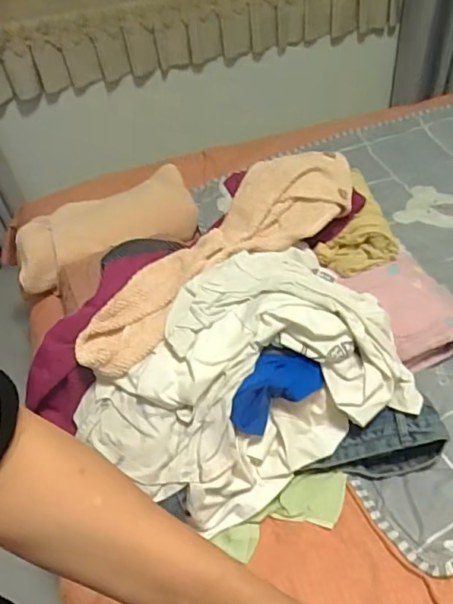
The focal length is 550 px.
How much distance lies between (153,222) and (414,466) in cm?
71.2

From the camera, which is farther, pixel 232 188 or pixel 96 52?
pixel 96 52

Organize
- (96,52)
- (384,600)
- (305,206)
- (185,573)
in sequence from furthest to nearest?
1. (96,52)
2. (305,206)
3. (384,600)
4. (185,573)

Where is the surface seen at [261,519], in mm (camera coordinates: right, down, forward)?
(49, 312, 748)

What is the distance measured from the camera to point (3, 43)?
1820mm

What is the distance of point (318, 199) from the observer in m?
0.943

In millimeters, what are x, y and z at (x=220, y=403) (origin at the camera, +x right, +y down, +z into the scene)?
(-8, 134, 713)

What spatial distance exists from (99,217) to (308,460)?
2.375 feet

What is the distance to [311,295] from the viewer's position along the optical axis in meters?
0.750

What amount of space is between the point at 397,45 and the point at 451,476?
1727 mm

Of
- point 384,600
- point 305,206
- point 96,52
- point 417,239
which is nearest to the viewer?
point 384,600

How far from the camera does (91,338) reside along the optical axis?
80.1 cm

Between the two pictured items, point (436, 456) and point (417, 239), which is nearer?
point (436, 456)

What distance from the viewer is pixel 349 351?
76.1cm

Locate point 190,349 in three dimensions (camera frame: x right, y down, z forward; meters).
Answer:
(-0.049, 0.066, 0.738)

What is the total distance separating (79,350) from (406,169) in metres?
0.924

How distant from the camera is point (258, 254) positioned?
85.7 centimetres

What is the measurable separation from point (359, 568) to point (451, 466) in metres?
0.216

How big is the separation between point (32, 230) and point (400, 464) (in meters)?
0.832

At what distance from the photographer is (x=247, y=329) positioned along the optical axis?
28.85 inches

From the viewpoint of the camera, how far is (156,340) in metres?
0.770

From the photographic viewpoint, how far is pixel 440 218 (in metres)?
1.209

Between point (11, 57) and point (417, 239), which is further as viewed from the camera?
point (11, 57)
